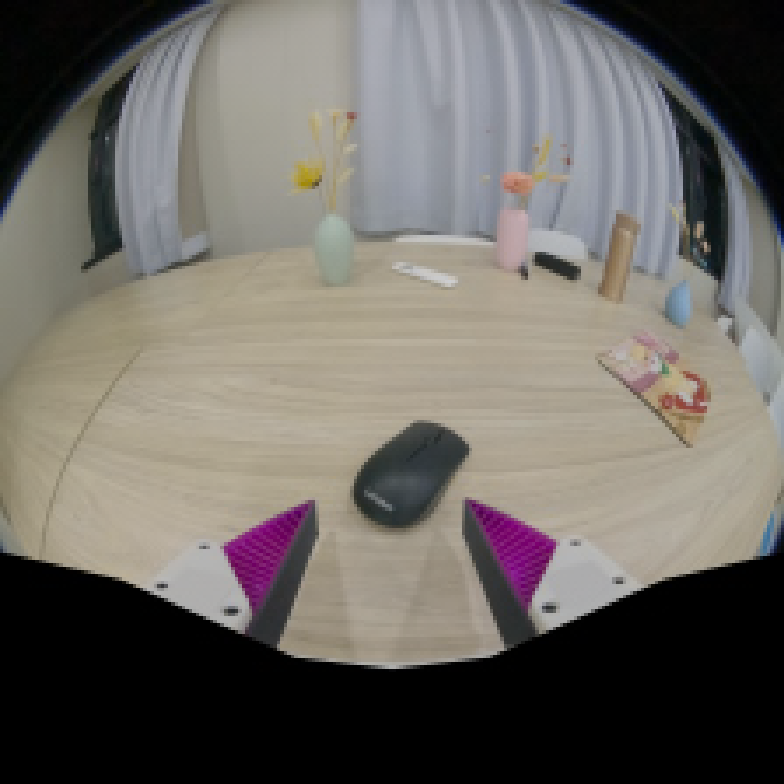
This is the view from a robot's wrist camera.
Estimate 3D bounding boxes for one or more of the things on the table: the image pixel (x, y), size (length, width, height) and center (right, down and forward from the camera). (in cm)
- black computer mouse: [404, 481]; [9.4, 5.5, 3.2]; [1.6, 6.4, 22.8] cm

